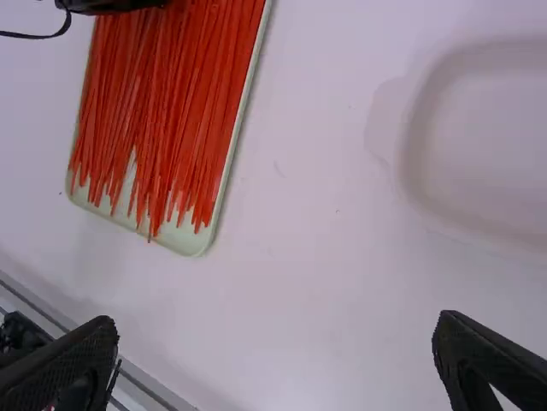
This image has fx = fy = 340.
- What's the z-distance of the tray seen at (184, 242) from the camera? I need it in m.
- 0.387 m
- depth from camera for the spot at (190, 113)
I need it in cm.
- 37.6 cm
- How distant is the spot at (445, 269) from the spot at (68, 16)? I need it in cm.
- 57.2 cm
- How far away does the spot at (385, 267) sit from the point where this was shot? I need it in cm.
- 29.0 cm
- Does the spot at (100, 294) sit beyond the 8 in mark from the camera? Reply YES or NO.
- YES
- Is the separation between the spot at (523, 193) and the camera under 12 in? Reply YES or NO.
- YES
